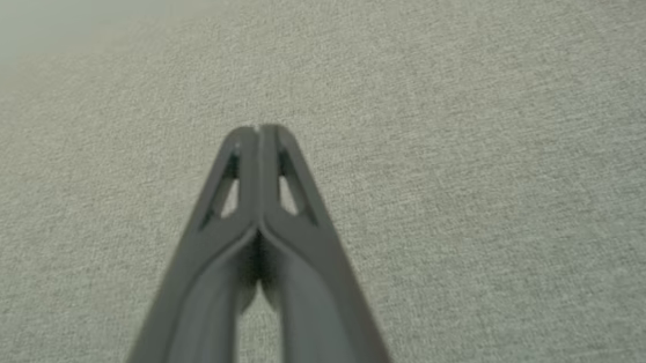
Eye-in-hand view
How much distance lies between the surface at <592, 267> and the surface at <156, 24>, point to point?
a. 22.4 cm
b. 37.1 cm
b.
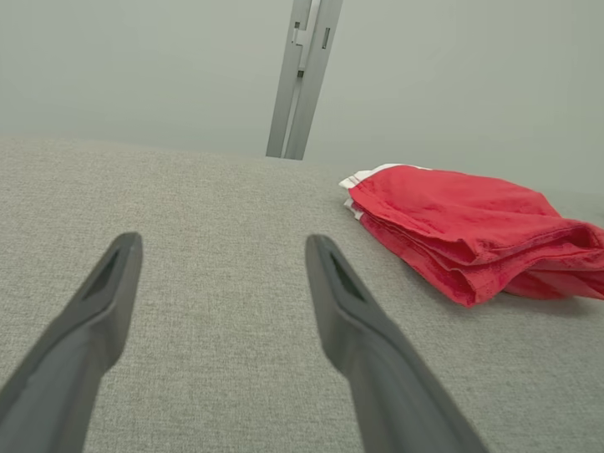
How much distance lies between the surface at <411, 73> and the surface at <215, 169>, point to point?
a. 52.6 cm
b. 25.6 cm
a.
